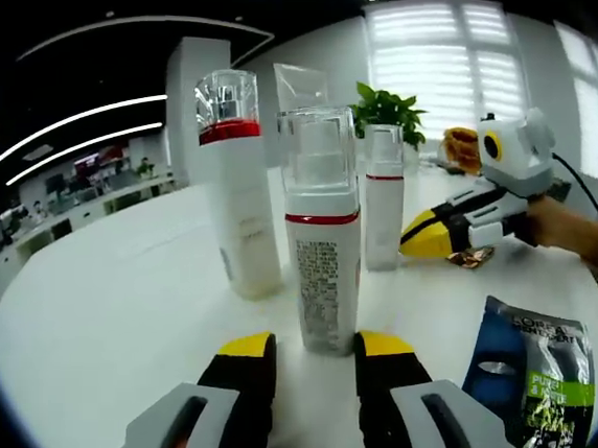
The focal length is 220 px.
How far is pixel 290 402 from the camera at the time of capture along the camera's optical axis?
0.082m

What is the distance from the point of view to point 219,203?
0.138 metres

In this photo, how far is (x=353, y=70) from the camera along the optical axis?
203.5 centimetres

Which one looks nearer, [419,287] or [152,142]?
[419,287]

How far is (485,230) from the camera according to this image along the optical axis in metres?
0.129

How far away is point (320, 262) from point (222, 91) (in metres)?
0.120

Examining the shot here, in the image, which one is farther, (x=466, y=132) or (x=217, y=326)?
(x=466, y=132)

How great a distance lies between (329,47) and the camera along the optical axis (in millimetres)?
2084

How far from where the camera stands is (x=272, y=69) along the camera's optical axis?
2755 millimetres

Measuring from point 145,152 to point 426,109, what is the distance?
18.842ft

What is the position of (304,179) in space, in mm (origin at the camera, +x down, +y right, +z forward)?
(-16, 2, 77)

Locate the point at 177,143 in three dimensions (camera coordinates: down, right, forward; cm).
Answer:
(-99.1, -149.4, 229.5)

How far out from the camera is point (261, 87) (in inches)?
117.70

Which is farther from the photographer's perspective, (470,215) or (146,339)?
(470,215)

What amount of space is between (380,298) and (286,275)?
0.276ft

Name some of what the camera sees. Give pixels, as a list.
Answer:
- round white bench (100, 313)

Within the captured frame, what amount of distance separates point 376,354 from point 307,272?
0.158 ft

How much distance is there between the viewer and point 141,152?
4.279m
